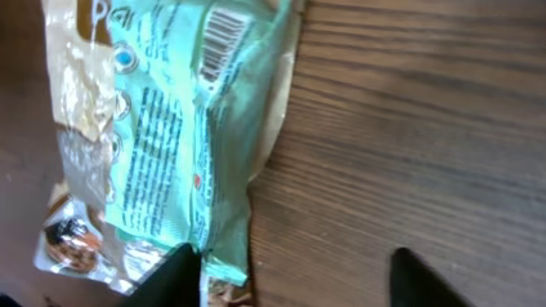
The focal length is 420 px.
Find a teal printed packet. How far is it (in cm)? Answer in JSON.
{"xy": [197, 31], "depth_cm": 15.5}
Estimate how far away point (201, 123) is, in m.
0.163
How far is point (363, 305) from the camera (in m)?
0.203
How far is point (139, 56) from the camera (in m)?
0.171
